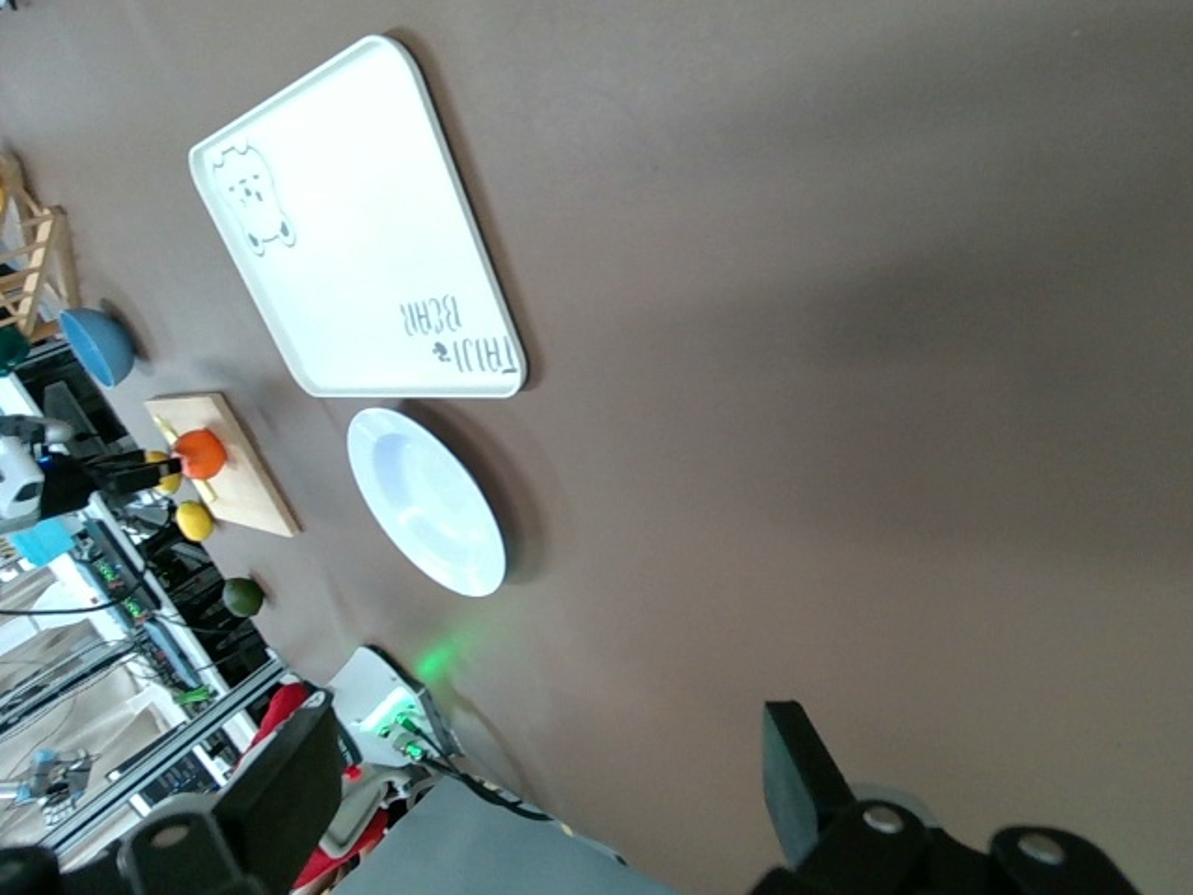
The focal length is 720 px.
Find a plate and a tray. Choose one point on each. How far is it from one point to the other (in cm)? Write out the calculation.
Plate: pixel (420, 493), depth: about 75.9 cm
Tray: pixel (332, 194), depth: about 59.5 cm
Difference in the image plane: about 25.9 cm
Depth difference = 75.9 - 59.5 = 16.4 cm
Distance = sqrt(difference in the image plane^2 + depth difference^2) = sqrt(25.9^2 + 16.4^2) = 30.7 cm
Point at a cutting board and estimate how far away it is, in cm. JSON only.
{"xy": [243, 495], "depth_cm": 114.2}
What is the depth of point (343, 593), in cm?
112.2
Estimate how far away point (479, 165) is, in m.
0.482
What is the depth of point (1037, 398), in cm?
33.4
